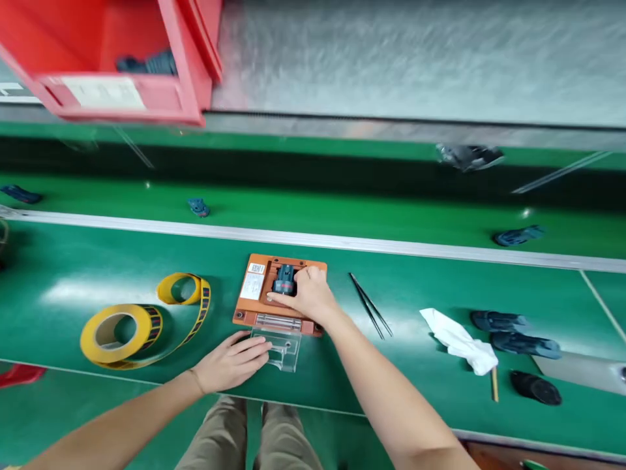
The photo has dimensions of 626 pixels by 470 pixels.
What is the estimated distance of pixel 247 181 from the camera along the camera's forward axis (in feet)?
3.648

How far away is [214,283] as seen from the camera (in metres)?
0.458

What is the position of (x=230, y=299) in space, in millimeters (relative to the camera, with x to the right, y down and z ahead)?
(-189, 198, 453)

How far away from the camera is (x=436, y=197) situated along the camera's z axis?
1.317 metres

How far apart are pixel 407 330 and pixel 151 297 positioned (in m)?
0.577

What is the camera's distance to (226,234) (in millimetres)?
486

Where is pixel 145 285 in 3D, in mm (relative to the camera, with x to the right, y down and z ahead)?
(-401, 163, 423)

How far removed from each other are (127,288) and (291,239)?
0.430 metres

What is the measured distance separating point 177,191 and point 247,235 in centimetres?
86.4

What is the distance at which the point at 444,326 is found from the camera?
511mm

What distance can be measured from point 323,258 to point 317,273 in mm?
100

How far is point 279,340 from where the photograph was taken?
398 mm

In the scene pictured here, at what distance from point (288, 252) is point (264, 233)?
93 mm

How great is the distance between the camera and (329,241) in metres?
0.538

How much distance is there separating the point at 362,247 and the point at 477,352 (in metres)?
0.326

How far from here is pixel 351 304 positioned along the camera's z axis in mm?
506

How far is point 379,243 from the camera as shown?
1.794 feet

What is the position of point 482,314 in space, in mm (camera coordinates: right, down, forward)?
(333, 214, 524)
